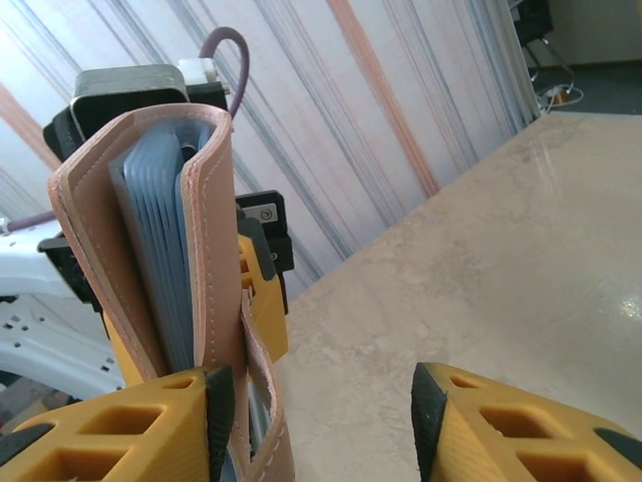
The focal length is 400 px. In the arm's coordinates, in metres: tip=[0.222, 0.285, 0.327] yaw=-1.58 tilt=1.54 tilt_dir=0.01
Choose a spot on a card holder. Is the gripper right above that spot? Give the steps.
Card holder: at (150, 221)
Where the gripper would land: (321, 381)
Offset right in the picture ≈ -0.008 m
Offset up in the picture ≈ 0.002 m
Picture right, in the arm's axes = (cos(yaw), sin(yaw)) = (cos(-1.58), sin(-1.58)) = (-0.009, -1.000)
Picture up, in the arm's axes = (-sin(yaw), cos(yaw)) = (1.000, -0.009)
Move = offset right · picture right + offset up · picture up = -0.008 · (-0.009, -1.000) + 0.002 · (1.000, -0.009) = (0.002, 0.008) m
Goal = tip + move = (0.222, 0.285) + (0.002, 0.008) = (0.224, 0.293) m
Length of the move = √(0.002² + 0.008²) = 0.008 m
Lined up (within 0.02 m)? 0.008 < 0.02, so yes
